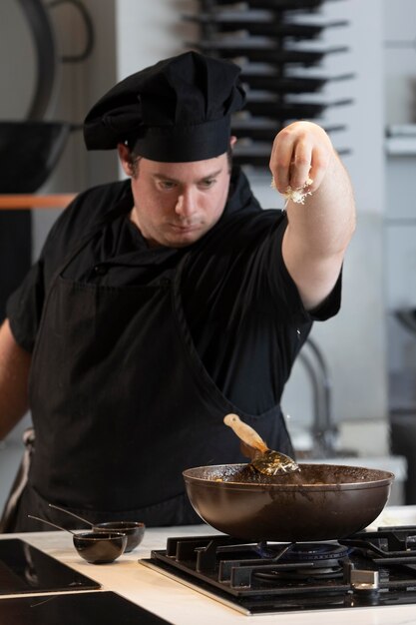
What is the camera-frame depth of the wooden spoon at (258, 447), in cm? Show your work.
Edge pixels: (224, 416), (295, 471)
Physical size across the line of sight ≈ 14.6 cm
Size in pixels = √((295 − 224)² + (471 − 416)²) = 90 px
Focal length ≈ 2000 px
Depth = focal length × physical size ÷ size in pixels = 2000 × 14.6 ÷ 90 = 324.4 cm
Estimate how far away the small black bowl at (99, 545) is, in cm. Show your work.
Edge pixels: (72, 542), (126, 542)
Physical size across the line of sight ≈ 8.7 cm
Size in pixels = 126 − 72 = 54 px
Depth = focal length × physical size ÷ size in pixels = 2000 × 8.7 ÷ 54 = 322.2 cm
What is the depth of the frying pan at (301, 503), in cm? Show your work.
Edge pixels: (190, 503), (387, 503)
Physical size across the line of sight ≈ 30.2 cm
Size in pixels = 387 − 190 = 197 px
Depth = focal length × physical size ÷ size in pixels = 2000 × 30.2 ÷ 197 = 306.6 cm
